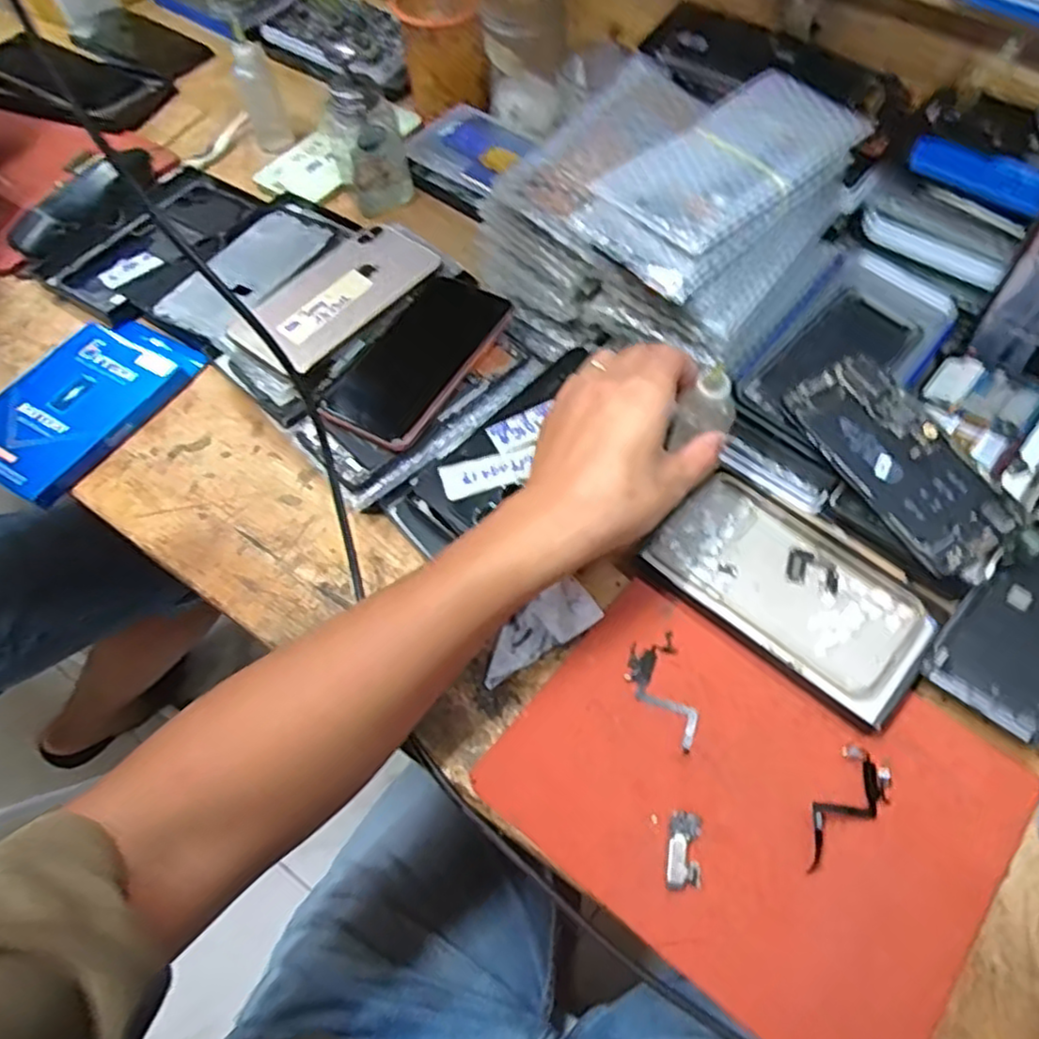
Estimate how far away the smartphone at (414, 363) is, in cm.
52.4
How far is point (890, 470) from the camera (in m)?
0.458
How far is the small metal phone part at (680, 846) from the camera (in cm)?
38.1
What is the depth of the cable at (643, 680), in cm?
42.8
